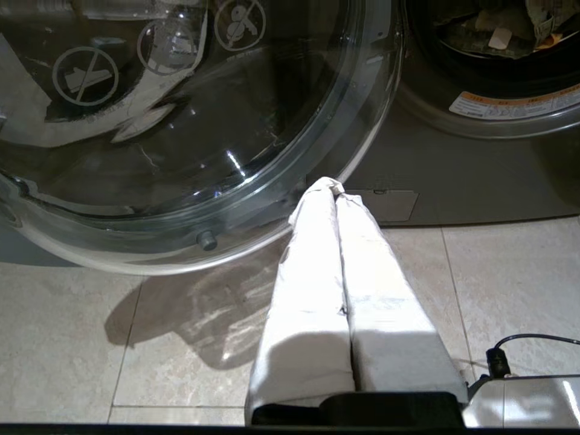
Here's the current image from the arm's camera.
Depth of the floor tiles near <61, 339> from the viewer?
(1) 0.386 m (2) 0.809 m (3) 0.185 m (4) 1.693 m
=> 2
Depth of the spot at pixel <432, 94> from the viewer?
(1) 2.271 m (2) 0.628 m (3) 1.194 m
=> 2
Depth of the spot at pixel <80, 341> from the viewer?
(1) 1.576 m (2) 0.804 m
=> 2
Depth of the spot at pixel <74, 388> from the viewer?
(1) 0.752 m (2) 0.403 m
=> 1
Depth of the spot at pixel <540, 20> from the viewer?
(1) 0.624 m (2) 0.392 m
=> 1
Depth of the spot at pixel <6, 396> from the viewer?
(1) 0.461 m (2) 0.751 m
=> 2
